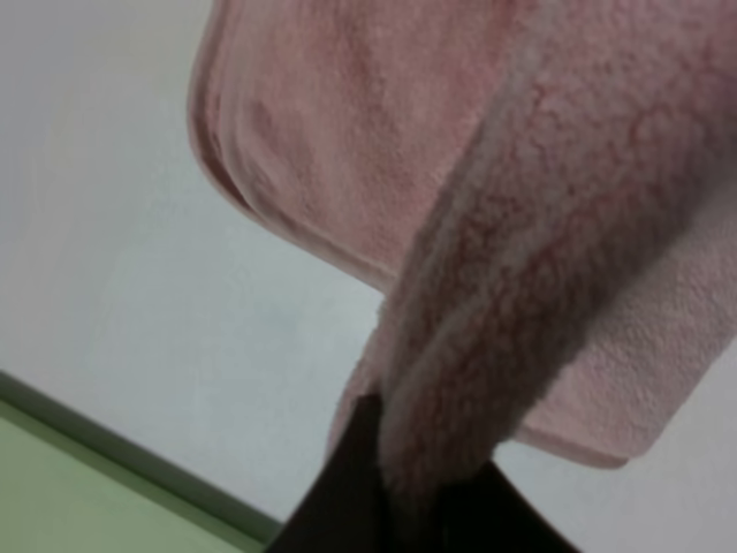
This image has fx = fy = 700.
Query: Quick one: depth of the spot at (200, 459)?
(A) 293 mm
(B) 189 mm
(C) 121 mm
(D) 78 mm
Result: (A)
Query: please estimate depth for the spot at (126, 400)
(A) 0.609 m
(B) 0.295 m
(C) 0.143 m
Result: (B)
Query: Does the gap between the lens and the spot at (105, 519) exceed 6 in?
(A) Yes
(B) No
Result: (A)
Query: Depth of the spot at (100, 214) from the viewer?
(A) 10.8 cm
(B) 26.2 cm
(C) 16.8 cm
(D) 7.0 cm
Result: (B)
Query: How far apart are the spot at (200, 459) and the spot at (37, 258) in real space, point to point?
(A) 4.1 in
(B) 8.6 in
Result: (A)
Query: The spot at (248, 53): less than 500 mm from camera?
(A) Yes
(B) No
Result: (A)
